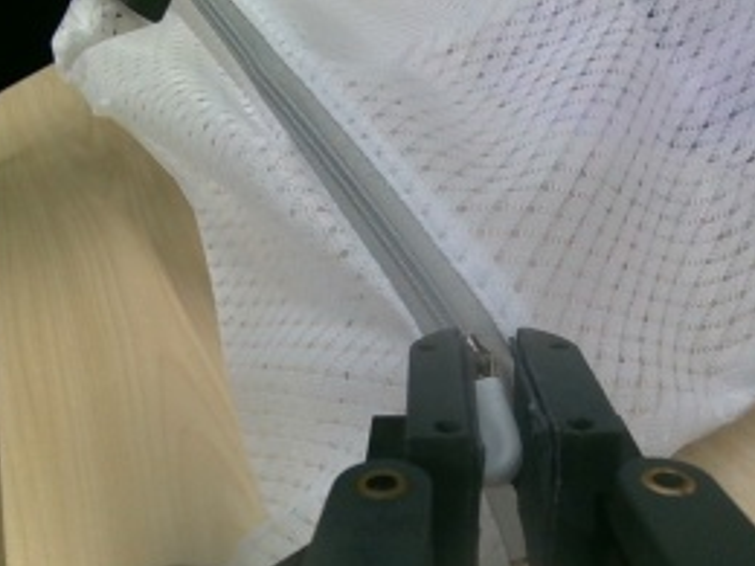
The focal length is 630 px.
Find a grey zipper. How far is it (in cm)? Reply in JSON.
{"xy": [442, 303], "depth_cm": 14.0}
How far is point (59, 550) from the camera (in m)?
0.210
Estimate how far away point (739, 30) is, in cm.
19.3
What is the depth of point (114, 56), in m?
0.226
